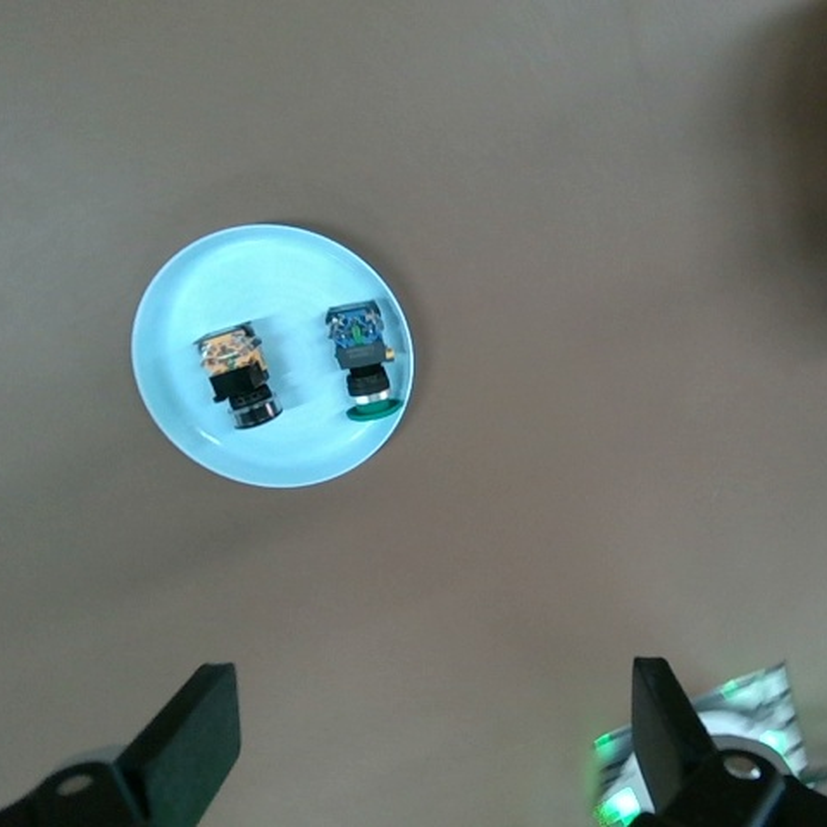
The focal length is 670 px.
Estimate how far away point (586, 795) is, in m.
0.665
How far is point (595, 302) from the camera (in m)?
0.486
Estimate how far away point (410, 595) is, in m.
0.553
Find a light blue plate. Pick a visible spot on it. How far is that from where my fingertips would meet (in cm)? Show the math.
Where the fingertips would meet: at (439, 673), depth ~ 16.4 cm
Light blue plate: at (274, 276), depth ~ 44.7 cm
Ahead = object depth - fingertip depth = 44.7 - 16.4 = 28.3 cm
Right of the fingertips ~ -12.8 cm
Down from the fingertips ~ -15.9 cm
Straight-line distance = sqrt(ahead**2 + right**2 + down**2) = sqrt(28.3**2 + (-12.8)**2 + (-15.9)**2) = 34.9 cm
